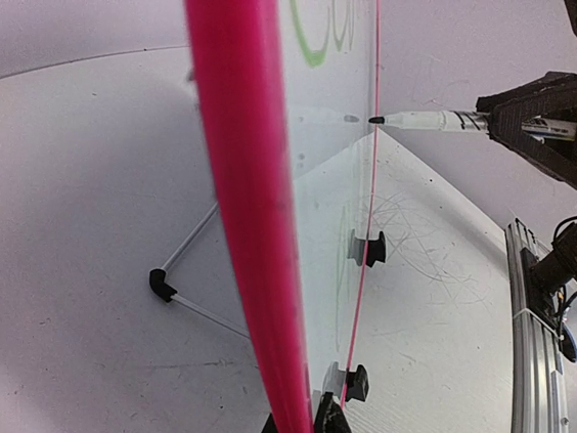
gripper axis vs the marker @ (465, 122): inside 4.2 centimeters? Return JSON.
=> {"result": false}
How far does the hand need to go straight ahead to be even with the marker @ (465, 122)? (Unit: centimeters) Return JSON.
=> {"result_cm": 9.7}
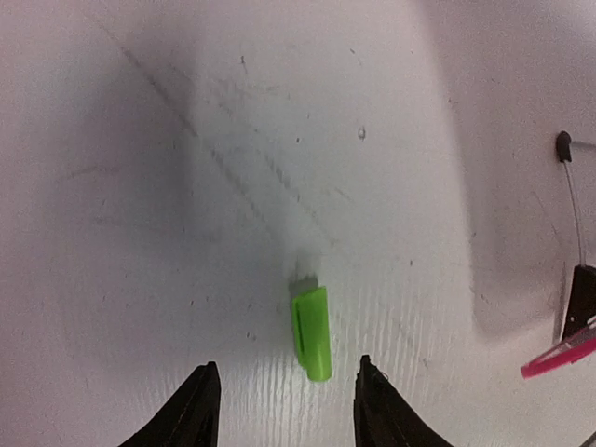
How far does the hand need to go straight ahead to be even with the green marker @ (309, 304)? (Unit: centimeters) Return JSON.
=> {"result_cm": 3.7}
